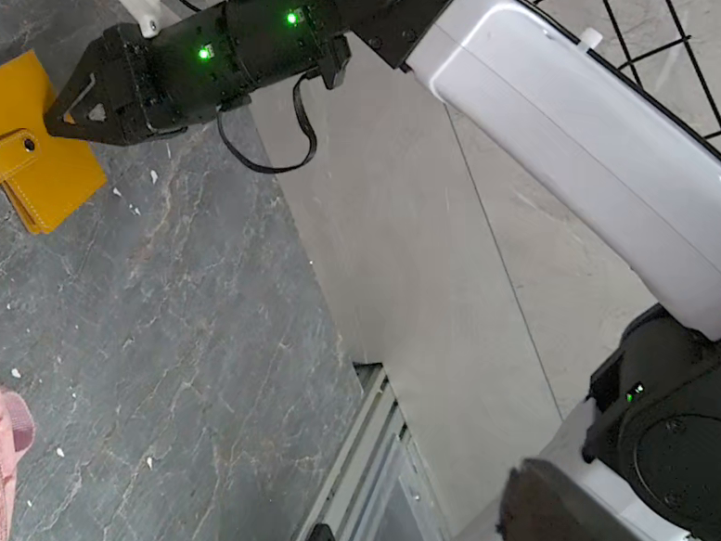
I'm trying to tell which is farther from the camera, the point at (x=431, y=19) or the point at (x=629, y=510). point at (x=629, y=510)
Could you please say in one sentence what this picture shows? A black and white robot arm reaches over a grey marbled floor, with its gripper at a yellow wallet.
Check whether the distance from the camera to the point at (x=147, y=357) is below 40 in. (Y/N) Y
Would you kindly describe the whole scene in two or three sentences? A robot arm with black joints, white casing and small green lights extends across the top and right of the view, its tip touching a mustard-yellow wallet with a snap. Below is a dark grey, marbled surface scattered with small white bits, next to paler tiles and a metal rail. Part of something pink shows at the left edge, and a black wire grid is at the top right.
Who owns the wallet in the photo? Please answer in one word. Unknown
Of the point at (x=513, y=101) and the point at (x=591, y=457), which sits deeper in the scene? point at (x=591, y=457)
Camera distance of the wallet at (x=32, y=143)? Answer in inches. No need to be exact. 15
